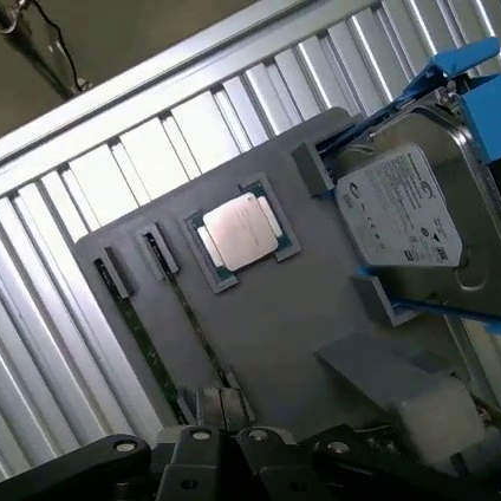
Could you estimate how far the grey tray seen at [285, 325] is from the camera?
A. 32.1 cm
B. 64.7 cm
A
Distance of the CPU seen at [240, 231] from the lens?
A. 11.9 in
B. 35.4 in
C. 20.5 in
A
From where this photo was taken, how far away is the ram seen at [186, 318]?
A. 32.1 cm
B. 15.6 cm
A
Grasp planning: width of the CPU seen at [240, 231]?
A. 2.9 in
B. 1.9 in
B
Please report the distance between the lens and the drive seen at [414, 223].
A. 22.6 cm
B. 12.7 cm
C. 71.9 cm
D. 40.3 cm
A
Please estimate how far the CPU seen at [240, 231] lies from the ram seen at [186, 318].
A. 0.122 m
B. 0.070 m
B
